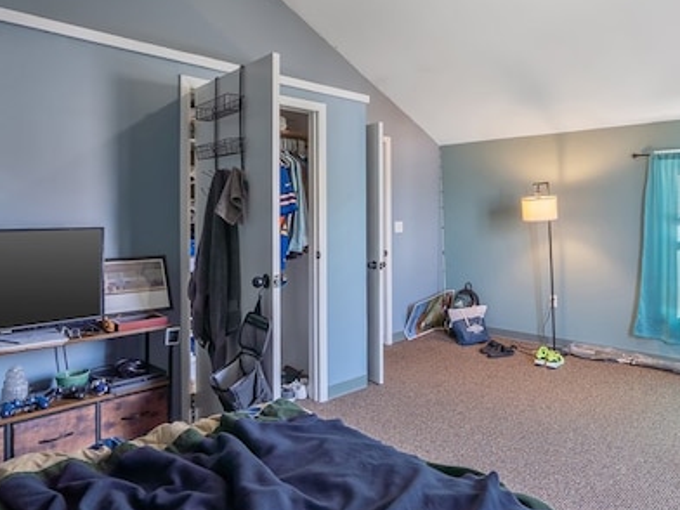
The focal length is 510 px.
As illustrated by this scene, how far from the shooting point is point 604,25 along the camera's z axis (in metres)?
3.19

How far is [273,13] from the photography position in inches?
165

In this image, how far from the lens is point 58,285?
2699 mm

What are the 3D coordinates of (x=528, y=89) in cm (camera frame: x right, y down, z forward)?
(163, -143, 418)

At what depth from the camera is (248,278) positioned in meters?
2.82

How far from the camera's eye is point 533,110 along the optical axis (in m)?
4.44

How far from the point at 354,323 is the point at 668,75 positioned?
2.99 metres

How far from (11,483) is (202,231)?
1728 millimetres

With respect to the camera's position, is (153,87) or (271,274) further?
(153,87)

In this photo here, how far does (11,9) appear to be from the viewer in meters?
2.93

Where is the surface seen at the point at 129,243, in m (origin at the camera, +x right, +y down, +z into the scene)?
(-1.19, -0.07, 3.17)

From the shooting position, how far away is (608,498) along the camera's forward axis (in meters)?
2.31

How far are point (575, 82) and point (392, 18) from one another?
60.9 inches

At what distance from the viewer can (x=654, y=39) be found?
313 cm

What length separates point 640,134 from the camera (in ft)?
13.3

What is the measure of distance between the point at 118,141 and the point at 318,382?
201cm

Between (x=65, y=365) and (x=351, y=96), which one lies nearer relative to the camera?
(x=65, y=365)

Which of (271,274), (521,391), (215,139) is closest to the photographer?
(271,274)

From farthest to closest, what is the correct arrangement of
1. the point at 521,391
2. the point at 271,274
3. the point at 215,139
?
the point at 521,391
the point at 215,139
the point at 271,274

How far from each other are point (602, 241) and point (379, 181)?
218cm

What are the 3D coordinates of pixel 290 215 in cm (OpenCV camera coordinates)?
(-32, -28, 366)

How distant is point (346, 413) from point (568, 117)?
318cm

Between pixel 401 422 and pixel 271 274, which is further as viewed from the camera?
pixel 401 422
